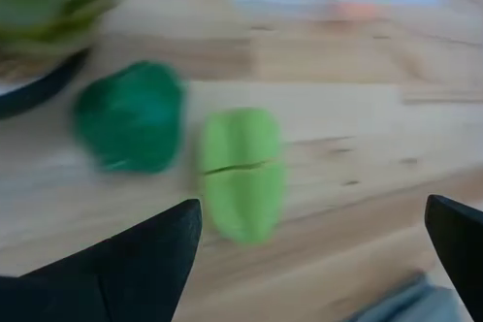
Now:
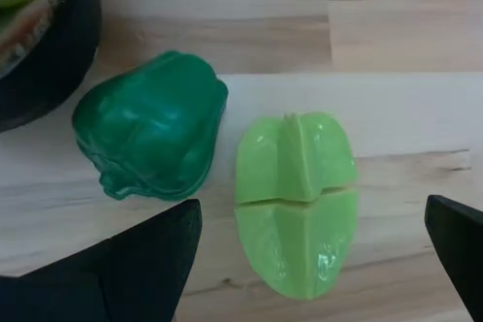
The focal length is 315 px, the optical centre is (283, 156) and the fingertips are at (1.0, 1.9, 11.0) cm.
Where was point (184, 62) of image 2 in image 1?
[157, 71]
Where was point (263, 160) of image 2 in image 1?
[221, 140]
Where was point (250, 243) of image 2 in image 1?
[215, 202]
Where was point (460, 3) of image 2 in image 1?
[335, 36]
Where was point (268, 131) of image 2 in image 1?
[222, 121]
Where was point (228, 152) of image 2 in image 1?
[188, 137]
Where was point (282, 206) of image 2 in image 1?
[238, 170]
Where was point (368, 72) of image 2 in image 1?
[281, 82]
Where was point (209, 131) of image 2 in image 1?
[176, 122]
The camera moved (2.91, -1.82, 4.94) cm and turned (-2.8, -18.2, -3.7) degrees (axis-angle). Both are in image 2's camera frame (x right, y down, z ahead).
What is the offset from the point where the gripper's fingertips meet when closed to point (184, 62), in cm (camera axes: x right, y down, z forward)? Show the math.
In image 1: (157, 71)
Lens distortion: small
Without the rotation = (157, 71) rotated by (2.8, 18.2, 3.7) degrees = (268, 56)
Parallax in x = 268 − 184 = 84 px
Pixels from centre = 268 − 283 = -15 px
Depth = (focal length × move right − pixels from centre × move ahead) / parallax = (315 × 2.91 − (-15) × 4.94) / 84 = (916.65 − (-74.1)) / 84 = 990.75 / 84 = 11.8 cm
Right of the camera = (x − centre x) × depth / focal length = (184 − 283) × 11.8 / 315 = -3.7 cm
Down from the camera = (y − centre y) × depth / focal length = (62 − 156) × 11.8 / 315 = -3.5 cm
From the fingertips = (right, down, depth) − fingertips = (-3.7, -3.5, 11.8) − (1.0, 1.9, 11.0) = (-4.7, -5.4, 0.8) cm
Would the fingertips close on that exact spot? no
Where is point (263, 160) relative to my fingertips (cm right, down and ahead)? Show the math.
In image 1: (221, 140)
Lens distortion: small
Without the rotation = (221, 140) rotated by (2.8, 18.2, 3.7) degrees = (324, 124)
Parallax in x = 324 − 263 = 61 px
Pixels from centre = 324 − 283 = 41 px
Depth = (focal length × move right − pixels from centre × move ahead) / parallax = (315 × 2.91 − 41 × 4.94) / 61 = (916.65 − 202.54) / 61 = 714.11 / 61 = 11.7 cm
Right of the camera = (x − centre x) × depth / focal length = (263 − 283) × 11.7 / 315 = -0.7 cm
Down from the camera = (y − centre y) × depth / focal length = (160 − 156) × 11.7 / 315 = 0.1 cm
From the fingertips = (right, down, depth) − fingertips = (-0.7, 0.1, 11.7) − (1.0, 1.9, 11.0) = (-1.7, -1.8, 0.7) cm
Would the fingertips close on that exact spot? maybe
